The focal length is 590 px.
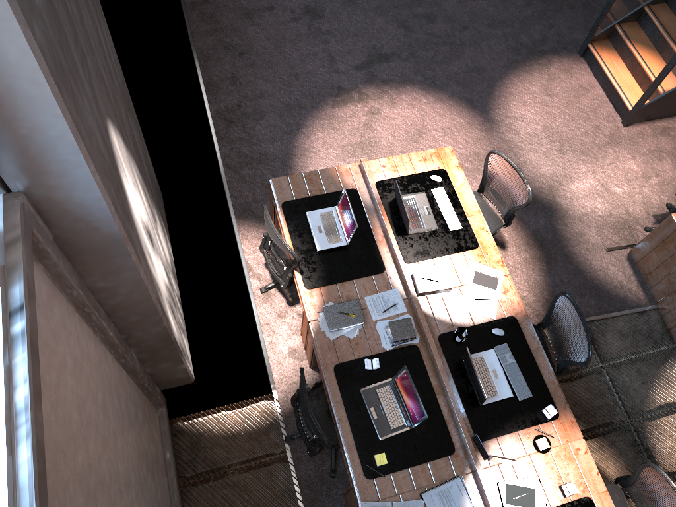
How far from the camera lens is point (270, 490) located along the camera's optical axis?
4649 mm

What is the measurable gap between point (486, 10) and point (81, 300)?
21.5ft

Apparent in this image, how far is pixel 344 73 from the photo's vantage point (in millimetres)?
6765

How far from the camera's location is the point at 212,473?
467cm

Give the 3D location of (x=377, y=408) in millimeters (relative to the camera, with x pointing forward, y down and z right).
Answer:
(4258, 1126, 290)

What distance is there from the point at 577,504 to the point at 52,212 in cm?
383

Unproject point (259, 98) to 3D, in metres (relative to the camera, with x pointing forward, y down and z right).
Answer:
(6.47, -1.71, -0.87)

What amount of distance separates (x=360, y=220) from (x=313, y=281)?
71 centimetres

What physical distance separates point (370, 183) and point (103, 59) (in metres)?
2.48

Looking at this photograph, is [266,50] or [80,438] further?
[266,50]

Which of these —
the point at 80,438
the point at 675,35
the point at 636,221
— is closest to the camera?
the point at 80,438

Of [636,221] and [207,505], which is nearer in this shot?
[207,505]

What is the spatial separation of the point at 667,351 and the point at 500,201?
2132mm

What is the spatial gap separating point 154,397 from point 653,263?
4.72 meters

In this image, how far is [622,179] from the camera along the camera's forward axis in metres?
6.42

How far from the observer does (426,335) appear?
4496 millimetres

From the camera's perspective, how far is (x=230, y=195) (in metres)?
5.86

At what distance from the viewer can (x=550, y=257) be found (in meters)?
5.86

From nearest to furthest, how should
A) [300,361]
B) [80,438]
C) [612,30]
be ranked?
1. [80,438]
2. [300,361]
3. [612,30]

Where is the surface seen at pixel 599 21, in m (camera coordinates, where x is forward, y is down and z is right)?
(6.80, -2.69, 3.03)

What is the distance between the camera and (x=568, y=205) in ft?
20.3

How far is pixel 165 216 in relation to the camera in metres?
5.49

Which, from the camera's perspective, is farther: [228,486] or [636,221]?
[636,221]
